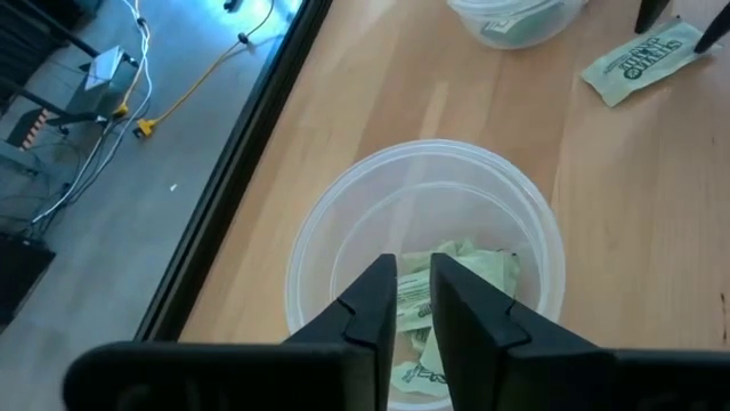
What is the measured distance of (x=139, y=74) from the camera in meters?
2.663

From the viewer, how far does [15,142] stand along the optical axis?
259.4cm

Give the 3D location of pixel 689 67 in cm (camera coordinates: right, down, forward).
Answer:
(18.0, -7.9, 20.5)

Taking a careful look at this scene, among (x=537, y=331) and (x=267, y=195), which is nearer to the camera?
(x=537, y=331)

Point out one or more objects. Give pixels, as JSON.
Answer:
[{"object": "clear cup", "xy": [422, 240]}]

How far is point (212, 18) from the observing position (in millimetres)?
2518

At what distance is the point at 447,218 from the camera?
0.192 m

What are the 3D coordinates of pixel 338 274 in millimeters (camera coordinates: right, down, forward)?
(-15, 32, 178)

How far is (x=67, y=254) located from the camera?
2.075m

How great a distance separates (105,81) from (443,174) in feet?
10.090

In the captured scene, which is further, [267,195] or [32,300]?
[32,300]

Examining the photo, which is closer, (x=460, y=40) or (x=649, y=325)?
(x=649, y=325)

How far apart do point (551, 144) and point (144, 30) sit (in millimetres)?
3637

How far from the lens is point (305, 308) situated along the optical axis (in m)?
0.156

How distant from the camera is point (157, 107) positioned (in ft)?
7.600

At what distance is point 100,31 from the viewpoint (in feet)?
10.826

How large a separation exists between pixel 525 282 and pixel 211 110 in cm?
214.4

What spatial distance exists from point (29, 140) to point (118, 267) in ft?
5.304
